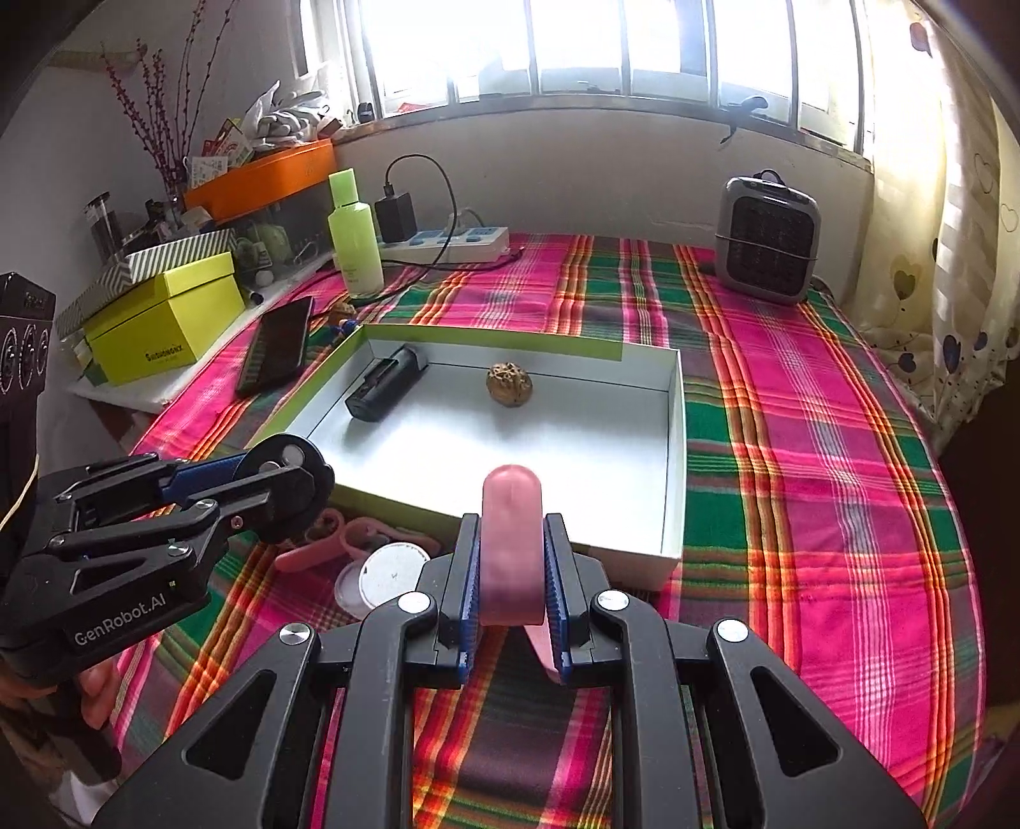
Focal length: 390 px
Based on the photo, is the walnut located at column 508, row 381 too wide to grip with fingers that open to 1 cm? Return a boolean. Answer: true
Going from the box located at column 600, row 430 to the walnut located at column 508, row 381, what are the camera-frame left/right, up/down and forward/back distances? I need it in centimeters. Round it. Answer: left 6 cm; up 3 cm; forward 1 cm
